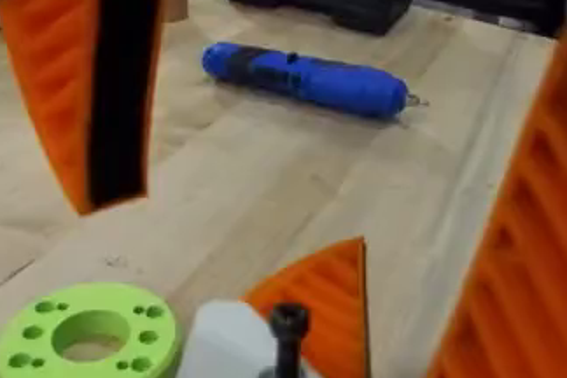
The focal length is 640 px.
**Question:** How long is the blue screwdriver, measured along its longest visible side?
**Answer:** Approx. 8.6 inches

**Question:** From this vantage point, how far off is the black screw?
**Answer:** Approx. 6.2 inches

**Question:** Quick check: the blue screwdriver wider than 4 inches?
**Answer:** No

